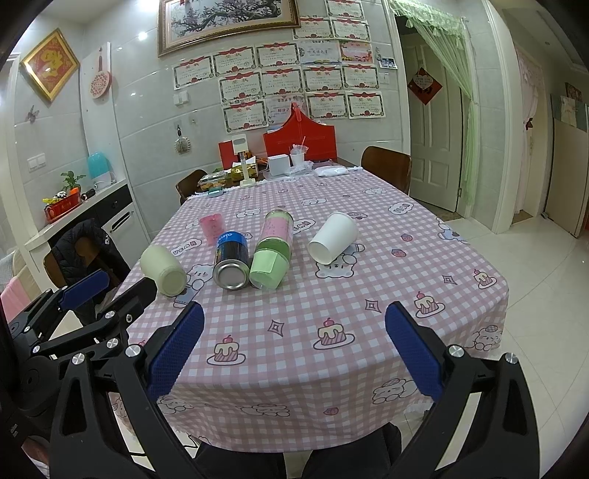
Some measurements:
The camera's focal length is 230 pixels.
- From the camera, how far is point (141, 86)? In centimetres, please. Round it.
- 105 centimeters
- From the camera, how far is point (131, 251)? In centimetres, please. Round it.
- 133 centimeters
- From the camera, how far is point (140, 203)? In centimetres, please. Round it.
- 145 centimeters
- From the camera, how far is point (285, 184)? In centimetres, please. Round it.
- 92 centimeters
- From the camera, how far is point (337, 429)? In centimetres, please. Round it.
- 28 centimeters
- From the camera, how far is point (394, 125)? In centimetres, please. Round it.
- 143 centimeters
